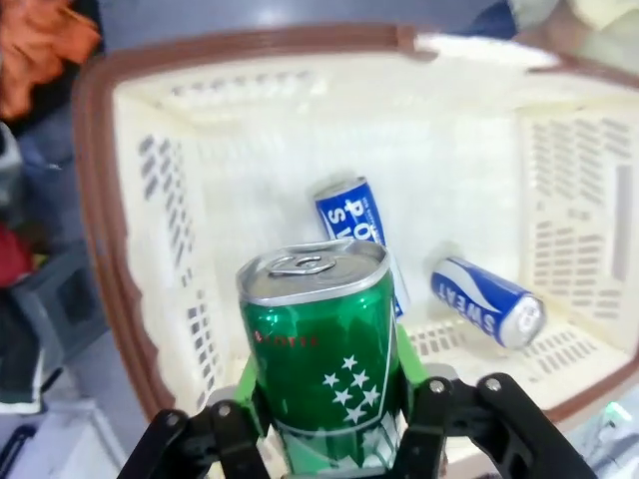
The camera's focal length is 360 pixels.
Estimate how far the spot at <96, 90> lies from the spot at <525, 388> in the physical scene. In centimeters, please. 35.9cm
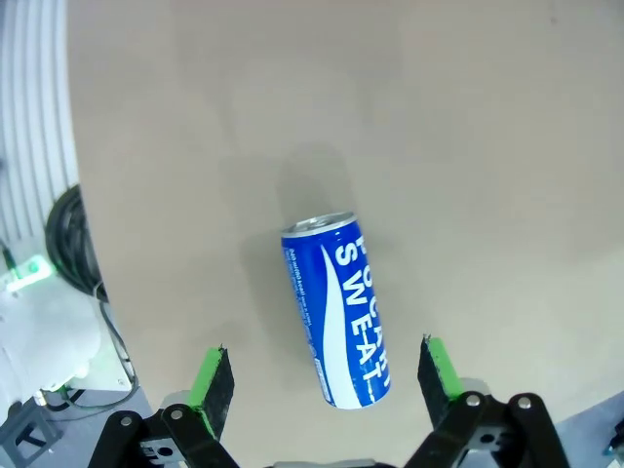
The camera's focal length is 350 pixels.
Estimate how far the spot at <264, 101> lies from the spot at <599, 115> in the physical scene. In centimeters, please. 27.6cm
